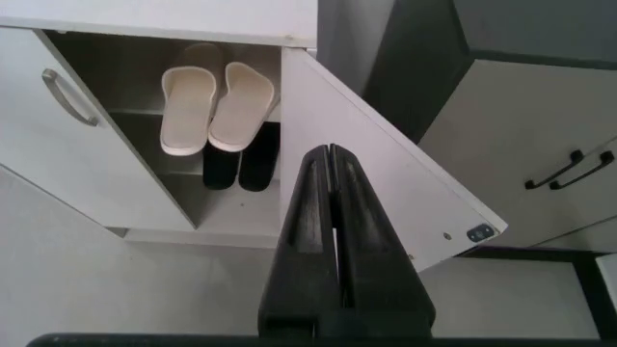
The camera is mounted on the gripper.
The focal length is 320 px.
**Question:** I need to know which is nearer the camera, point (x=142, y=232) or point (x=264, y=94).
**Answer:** point (x=264, y=94)

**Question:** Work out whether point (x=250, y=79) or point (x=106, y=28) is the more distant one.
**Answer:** point (x=250, y=79)

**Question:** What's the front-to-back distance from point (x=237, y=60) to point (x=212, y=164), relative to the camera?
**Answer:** ~157 millimetres

